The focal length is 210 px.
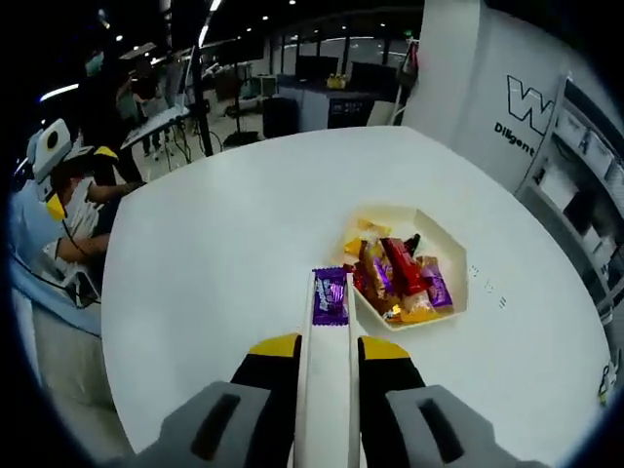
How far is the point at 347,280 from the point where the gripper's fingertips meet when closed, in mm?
32

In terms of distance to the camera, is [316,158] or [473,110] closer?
[316,158]

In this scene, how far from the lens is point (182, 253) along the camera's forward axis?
0.890 feet

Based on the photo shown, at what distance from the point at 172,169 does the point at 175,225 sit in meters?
2.530

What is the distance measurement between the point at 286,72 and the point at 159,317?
558.6 centimetres

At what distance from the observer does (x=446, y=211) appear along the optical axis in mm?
395

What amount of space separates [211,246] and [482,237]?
1.725ft

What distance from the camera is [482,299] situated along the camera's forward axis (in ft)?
0.832

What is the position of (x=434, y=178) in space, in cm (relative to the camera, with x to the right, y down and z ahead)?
(30.7, -17.9, 49.1)

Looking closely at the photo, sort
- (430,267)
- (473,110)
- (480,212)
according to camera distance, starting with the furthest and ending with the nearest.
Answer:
(473,110), (480,212), (430,267)

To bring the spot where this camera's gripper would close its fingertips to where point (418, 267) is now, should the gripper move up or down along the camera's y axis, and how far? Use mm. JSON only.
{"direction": "up", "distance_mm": 24}

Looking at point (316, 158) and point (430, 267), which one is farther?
point (316, 158)

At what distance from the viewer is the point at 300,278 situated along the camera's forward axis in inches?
10.43

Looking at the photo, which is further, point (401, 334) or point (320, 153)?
point (320, 153)

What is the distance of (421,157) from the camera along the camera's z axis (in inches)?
23.04

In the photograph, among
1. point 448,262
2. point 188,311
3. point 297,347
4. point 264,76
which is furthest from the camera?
point 264,76

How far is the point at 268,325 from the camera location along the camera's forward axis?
0.220 meters

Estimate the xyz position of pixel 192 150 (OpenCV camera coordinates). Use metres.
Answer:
(-1.854, -1.320, 2.278)

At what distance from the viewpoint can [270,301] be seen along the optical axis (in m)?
0.240

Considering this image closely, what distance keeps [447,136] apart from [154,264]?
256.6cm

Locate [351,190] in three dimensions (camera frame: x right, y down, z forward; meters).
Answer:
(0.057, -0.107, 0.406)

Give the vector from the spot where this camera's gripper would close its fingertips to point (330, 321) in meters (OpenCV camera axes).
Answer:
(-0.007, -0.008, -0.009)

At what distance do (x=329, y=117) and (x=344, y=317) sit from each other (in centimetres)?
220.2

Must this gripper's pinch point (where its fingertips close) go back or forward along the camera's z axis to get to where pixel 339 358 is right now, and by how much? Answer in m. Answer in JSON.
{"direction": "forward", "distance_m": 0.074}

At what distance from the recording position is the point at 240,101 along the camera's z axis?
128.42 inches

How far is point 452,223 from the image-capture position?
0.369m

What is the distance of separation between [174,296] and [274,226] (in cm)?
19.1
